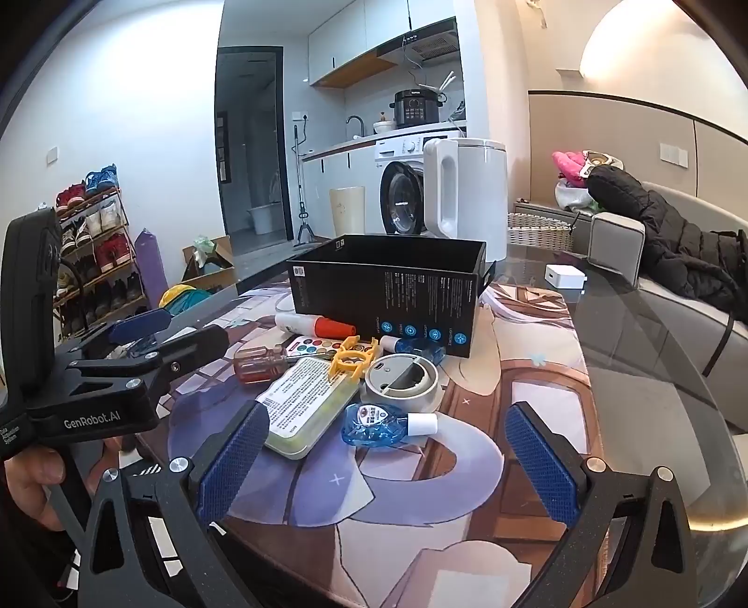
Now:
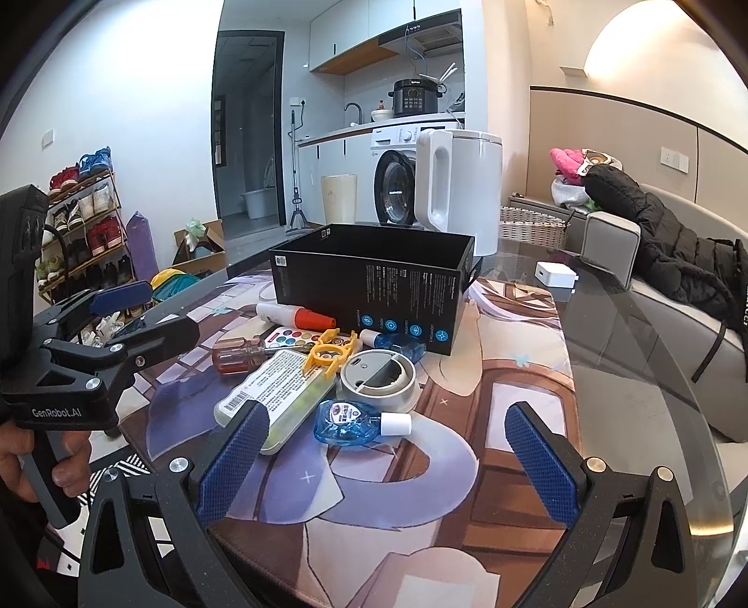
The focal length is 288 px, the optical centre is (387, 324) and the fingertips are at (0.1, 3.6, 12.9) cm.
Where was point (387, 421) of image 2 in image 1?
[414, 421]
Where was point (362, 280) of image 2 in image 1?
[380, 287]
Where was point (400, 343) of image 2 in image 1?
[421, 347]
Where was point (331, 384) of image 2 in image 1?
[356, 389]
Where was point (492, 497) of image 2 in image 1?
[519, 490]
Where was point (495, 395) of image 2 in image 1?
[515, 393]
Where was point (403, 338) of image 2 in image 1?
[423, 343]
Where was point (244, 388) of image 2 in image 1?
[269, 395]
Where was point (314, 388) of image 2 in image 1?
[339, 393]
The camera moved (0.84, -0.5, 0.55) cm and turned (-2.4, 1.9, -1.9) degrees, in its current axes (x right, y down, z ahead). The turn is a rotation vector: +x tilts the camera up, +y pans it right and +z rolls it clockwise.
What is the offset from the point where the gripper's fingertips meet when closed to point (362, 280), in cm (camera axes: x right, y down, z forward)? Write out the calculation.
In image 1: (380, 287)
Lens distortion: too large to triangulate
Depth by eye ~ 22.7 cm
Right of the camera = (x - centre x) * depth / focal length = (362 - 387) * 22.7 / 288 = -2.0 cm
Down from the camera = (y - centre y) * depth / focal length = (280 - 324) * 22.7 / 288 = -3.5 cm
From the fingertips = (right, down, depth) - fingertips = (-2.0, -3.5, 22.7) - (0.1, 3.6, 12.9) = (-2.1, -7.1, 9.8) cm
Would the fingertips close on that exact spot? no
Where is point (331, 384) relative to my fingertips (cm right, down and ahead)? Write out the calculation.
In image 1: (356, 389)
Lens distortion: small
With the camera's turn undone = (356, 389) rotated by (2.4, -1.9, 1.9) degrees = (345, 375)
Parallax in x = 345 - 331 = 14 px
Pixels from centre = 345 - 387 = -42 px
Depth = (focal length * move right - pixels from centre * move ahead) / parallax = (288 * 0.84 - (-42) * 0.55) / 14 = (241.92 - (-23.1)) / 14 = 265.02 / 14 = 18.9 cm
Right of the camera ~ -3.8 cm
Down from the camera ~ 4.1 cm
From the fingertips = (right, down, depth) - fingertips = (-3.8, 4.1, 18.9) - (0.1, 3.6, 12.9) = (-3.9, 0.5, 6.0) cm
Would the fingertips close on that exact spot? no
